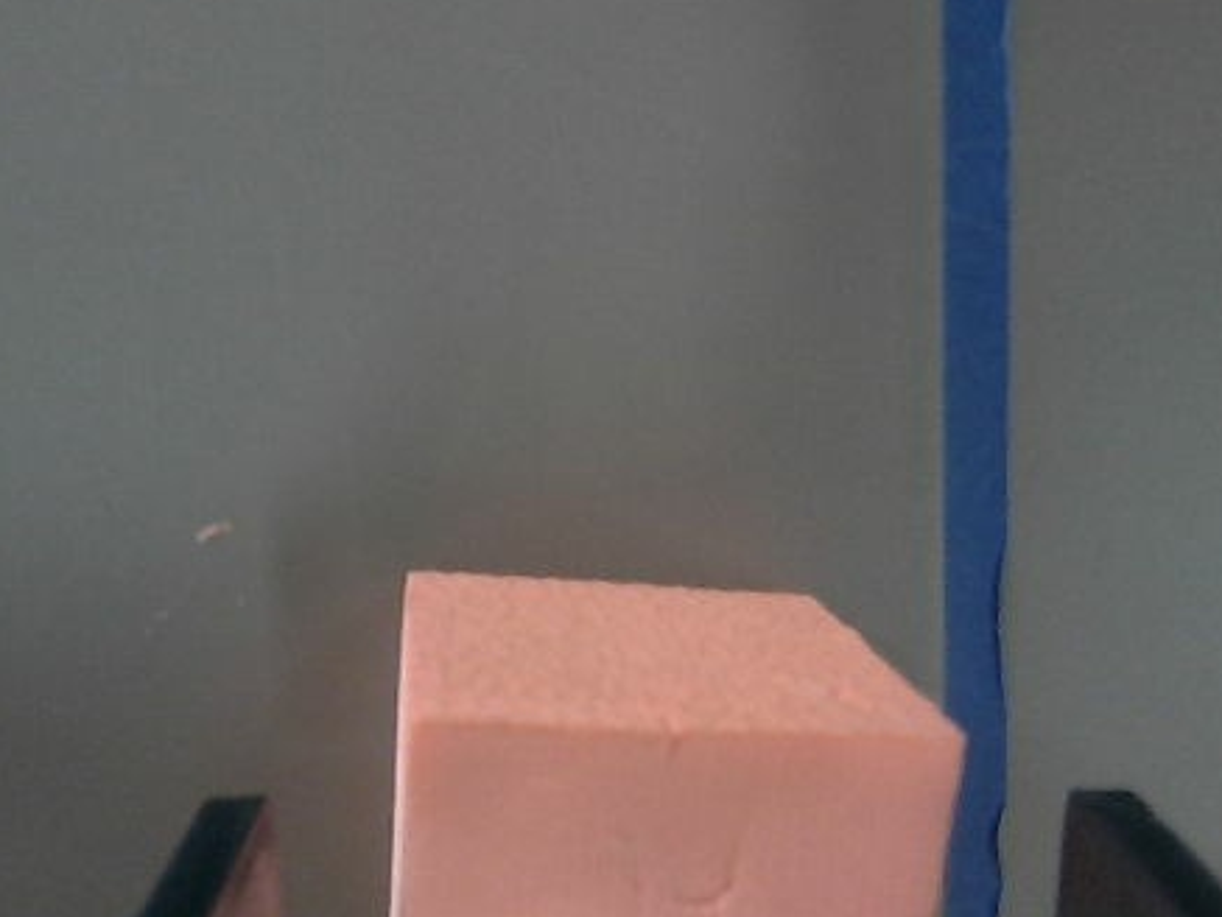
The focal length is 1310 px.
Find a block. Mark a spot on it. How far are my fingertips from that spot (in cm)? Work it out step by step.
Where the fingertips would meet: at (665, 831), depth ≈ 15.9 cm
Block: at (675, 798), depth ≈ 13.2 cm
Forward = object depth - fingertip depth = 13.2 - 15.9 = -2.7 cm
Right of the fingertips ≈ -0.1 cm
Down from the fingertips ≈ -1.0 cm
Total distance = √(forward² + right² + down²) = √((-2.7)² + (-0.1)² + (-1.0)²) = 2.9 cm
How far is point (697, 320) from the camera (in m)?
0.19
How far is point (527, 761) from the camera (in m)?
0.13
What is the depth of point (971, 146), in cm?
18.7
